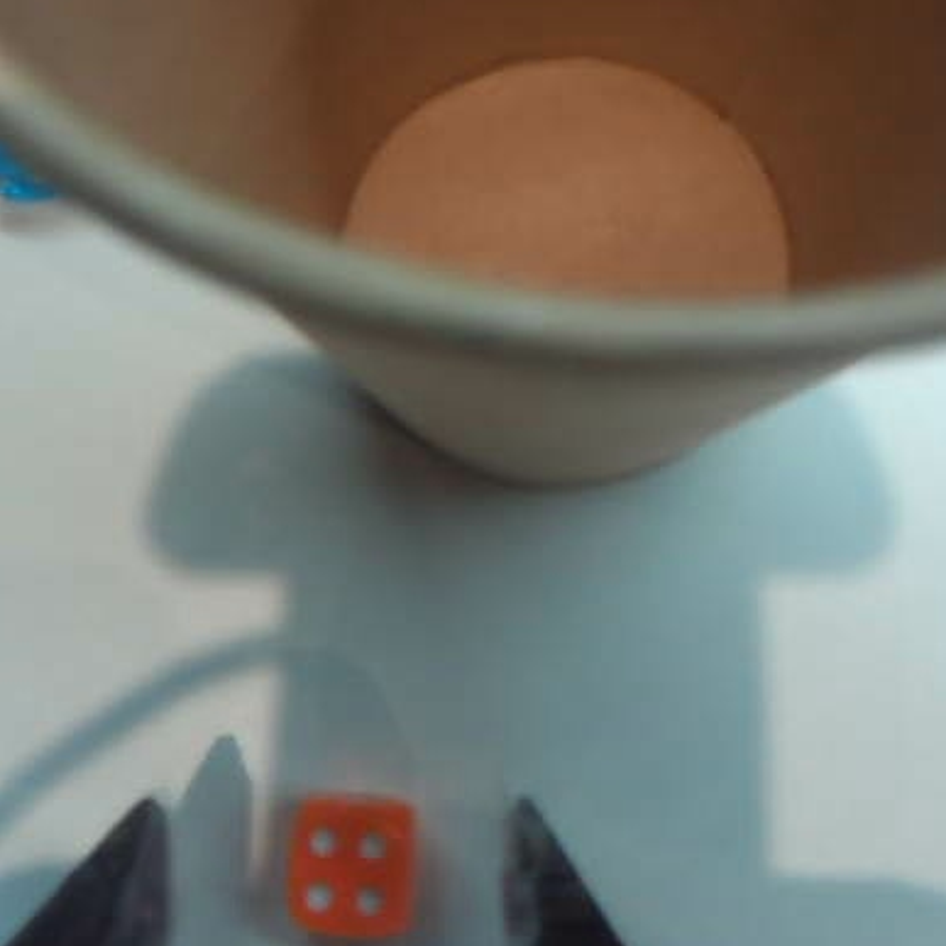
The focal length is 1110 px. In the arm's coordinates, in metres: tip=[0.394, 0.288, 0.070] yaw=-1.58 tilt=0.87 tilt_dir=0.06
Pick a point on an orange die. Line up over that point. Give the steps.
Orange die: at (353, 864)
Spot straight below the gripper: (362, 789)
Offset right in the image ≈ -0.001 m
Offset up in the image ≈ -0.007 m
Image right, in the arm's axes = (cos(yaw), sin(yaw)) = (cos(-1.58), sin(-1.58)) = (-0.009, -1.000)
Image up, in the arm's axes = (-sin(yaw), cos(yaw)) = (1.000, -0.009)
Move = offset right · image right + offset up · image up = -0.001 · (-0.009, -1.000) + (-0.007) · (1.000, -0.009) = (-0.007, 0.001) m
Target = tip + move = (0.394, 0.288) + (-0.007, 0.001) = (0.387, 0.289) m
Length of the move = √((-0.007)² + 0.001²) = 0.007 m
Already lined up (within 0.02 m)? 0.007 < 0.02, so yes
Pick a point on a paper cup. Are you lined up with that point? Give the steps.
Paper cup: at (548, 309)
Spot straight below the gripper: (362, 789)
Offset right in the image ≈ 0.018 m
Offset up in the image ≈ 0.019 m
Image right, in the arm's axes = (cos(yaw), sin(yaw)) = (cos(-1.58), sin(-1.58)) = (-0.009, -1.000)
Image up, in the arm's axes = (-sin(yaw), cos(yaw)) = (1.000, -0.009)
Move = offset right · image right + offset up · image up = 0.018 · (-0.009, -1.000) + 0.019 · (1.000, -0.009) = (0.019, -0.018) m
Target = tip + move = (0.394, 0.288) + (0.019, -0.018) = (0.413, 0.270) m
Length of the move = √(0.019² + (-0.018)²) = 0.026 m
Lined up (within 0.02 m)? 0.026 ≥ 0.02, so no
